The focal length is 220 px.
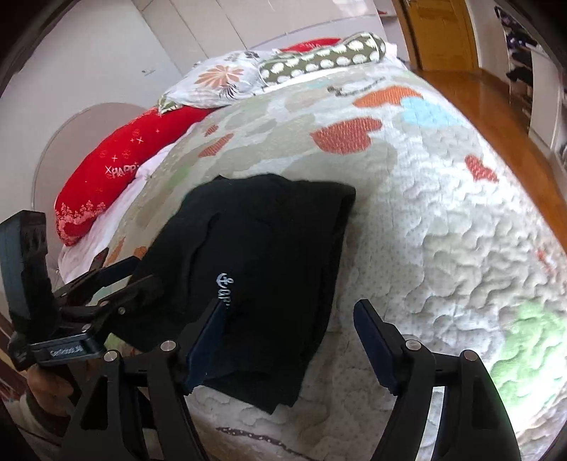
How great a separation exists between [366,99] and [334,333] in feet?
1.106

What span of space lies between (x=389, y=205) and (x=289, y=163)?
0.138 metres

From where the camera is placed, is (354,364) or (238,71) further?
(238,71)

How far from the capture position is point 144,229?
341 mm

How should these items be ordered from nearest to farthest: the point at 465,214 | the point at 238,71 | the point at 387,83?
the point at 465,214 < the point at 387,83 < the point at 238,71

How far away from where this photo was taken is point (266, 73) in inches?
21.66

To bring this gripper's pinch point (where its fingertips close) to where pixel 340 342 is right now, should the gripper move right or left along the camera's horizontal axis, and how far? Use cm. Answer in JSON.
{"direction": "right", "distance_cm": 3.0}

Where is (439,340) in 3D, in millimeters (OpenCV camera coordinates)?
(87, 55, 94)

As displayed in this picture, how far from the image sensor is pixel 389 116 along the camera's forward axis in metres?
0.230

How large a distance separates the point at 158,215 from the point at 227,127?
0.282 meters

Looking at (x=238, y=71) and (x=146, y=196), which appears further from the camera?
(x=238, y=71)

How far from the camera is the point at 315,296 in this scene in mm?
126

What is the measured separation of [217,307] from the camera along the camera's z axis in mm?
101

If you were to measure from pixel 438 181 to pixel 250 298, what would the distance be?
0.183 meters

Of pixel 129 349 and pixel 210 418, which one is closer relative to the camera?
pixel 210 418

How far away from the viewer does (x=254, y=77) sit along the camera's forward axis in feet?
2.116

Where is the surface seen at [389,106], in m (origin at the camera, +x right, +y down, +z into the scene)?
(0.143, -0.196, 0.241)

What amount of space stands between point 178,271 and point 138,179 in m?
0.779

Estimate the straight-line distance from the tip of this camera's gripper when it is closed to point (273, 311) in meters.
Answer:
0.012

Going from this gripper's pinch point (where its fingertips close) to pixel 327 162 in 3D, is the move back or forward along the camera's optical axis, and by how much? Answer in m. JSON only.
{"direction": "forward", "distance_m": 0.094}

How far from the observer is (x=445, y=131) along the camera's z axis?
187mm

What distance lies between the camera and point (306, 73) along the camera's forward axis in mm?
526

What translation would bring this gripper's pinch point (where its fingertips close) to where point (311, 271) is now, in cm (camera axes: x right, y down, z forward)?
(1.3, -2.0, 0.3)

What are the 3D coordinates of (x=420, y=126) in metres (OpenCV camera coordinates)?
(0.160, -0.144, 0.203)

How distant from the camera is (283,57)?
0.518 m

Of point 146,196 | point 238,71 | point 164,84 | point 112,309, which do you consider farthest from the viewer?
point 164,84

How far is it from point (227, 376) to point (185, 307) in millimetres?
60
